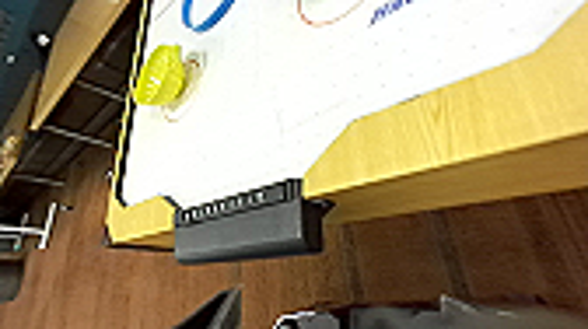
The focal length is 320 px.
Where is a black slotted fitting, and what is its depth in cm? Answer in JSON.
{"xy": [243, 218], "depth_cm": 34.2}
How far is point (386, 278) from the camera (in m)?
1.018
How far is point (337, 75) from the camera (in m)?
0.335
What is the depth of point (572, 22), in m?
0.196
